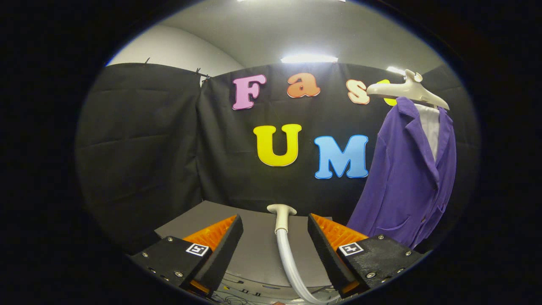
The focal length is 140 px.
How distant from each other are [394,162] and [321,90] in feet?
2.557

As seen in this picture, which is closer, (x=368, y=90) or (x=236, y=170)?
(x=368, y=90)

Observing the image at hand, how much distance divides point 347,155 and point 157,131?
3.904 feet

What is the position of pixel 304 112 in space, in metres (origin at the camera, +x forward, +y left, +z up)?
(0.839, -0.195, 0.342)

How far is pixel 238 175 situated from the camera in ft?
2.949

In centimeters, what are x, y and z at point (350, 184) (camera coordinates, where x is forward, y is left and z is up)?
(79.9, -49.7, -20.1)

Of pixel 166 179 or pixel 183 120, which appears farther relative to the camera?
pixel 183 120

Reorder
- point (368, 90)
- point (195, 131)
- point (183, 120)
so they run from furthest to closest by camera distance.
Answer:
1. point (195, 131)
2. point (183, 120)
3. point (368, 90)

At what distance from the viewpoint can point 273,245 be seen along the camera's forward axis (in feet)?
0.965

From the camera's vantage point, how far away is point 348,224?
0.342 m

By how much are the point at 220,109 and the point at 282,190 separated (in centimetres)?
76.3

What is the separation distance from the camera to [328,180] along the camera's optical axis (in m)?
0.838

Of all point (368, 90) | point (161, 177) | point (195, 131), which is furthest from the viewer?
point (195, 131)

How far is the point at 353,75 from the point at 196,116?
4.019ft

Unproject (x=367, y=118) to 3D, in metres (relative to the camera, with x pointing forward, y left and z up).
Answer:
(0.738, -0.616, 0.299)

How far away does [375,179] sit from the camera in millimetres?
271

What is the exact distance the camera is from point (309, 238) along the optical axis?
308mm

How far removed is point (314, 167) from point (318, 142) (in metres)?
0.188

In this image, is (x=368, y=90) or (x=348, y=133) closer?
(x=368, y=90)

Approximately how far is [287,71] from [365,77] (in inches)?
24.02

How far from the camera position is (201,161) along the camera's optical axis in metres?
0.886

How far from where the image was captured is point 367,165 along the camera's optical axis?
760 mm

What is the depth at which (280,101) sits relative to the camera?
0.856 metres
